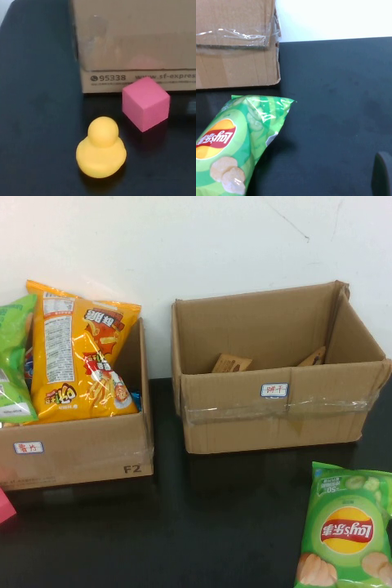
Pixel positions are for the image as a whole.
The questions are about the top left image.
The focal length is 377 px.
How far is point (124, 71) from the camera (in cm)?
40.8
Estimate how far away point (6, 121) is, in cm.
39.9
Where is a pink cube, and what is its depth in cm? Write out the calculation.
Location: (146, 103)
Opposite edges: (134, 82), (157, 124)
Size in pixels = √((157 − 134)² + (124 − 82)²) = 48 px
True size ≈ 5.0 cm
Distance from the camera = focal length × true size / size in pixels = 377 × 5.0 / 48 = 39.3 cm
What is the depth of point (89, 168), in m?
0.342
